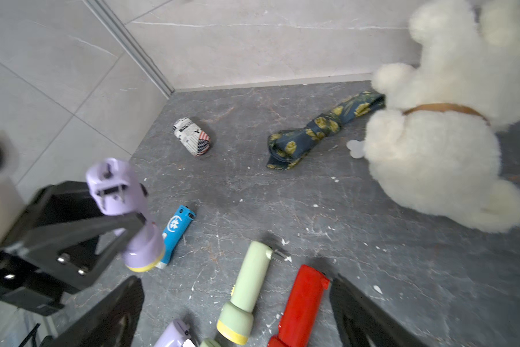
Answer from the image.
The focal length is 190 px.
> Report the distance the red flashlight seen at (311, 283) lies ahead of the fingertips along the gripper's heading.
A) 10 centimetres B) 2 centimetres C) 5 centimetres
A
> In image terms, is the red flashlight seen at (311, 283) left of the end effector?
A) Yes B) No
B
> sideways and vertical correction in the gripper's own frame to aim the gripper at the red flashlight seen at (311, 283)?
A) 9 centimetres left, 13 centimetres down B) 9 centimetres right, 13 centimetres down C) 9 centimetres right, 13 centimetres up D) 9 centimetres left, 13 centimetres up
B
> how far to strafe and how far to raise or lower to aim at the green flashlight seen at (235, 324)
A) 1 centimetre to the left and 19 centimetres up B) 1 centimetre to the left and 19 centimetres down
B
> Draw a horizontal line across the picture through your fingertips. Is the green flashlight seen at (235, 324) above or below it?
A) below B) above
A
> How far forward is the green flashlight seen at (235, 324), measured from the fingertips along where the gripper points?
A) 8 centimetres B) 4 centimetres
A
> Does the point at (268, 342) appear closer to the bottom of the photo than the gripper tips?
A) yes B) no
A
